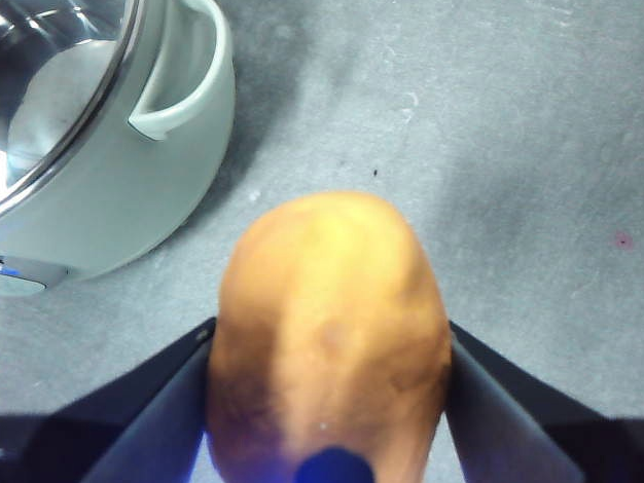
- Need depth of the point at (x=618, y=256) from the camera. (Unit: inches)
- approximately 11.2 inches
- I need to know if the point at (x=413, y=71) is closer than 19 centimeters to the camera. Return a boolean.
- false
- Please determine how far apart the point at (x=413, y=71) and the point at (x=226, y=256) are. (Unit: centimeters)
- approximately 18.5 centimeters
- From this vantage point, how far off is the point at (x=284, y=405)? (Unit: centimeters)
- approximately 8.8 centimeters
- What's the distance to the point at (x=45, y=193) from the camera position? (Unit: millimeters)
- approximately 209 millimeters
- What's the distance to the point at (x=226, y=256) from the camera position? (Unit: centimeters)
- approximately 32.6 centimeters
